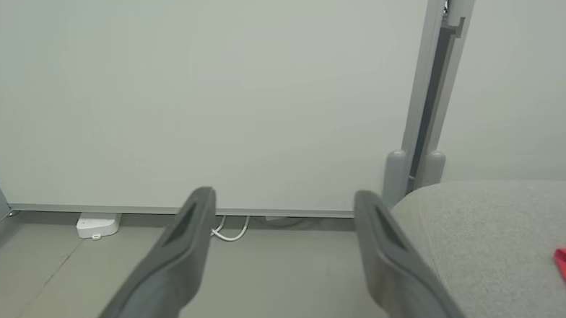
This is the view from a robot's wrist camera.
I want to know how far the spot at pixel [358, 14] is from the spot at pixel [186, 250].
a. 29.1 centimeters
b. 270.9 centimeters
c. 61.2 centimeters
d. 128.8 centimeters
c
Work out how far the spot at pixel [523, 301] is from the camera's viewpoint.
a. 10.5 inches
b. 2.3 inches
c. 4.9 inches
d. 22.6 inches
a
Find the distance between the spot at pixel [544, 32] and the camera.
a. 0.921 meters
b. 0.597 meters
b
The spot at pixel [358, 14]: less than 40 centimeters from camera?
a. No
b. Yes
a
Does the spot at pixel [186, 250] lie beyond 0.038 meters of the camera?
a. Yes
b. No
a
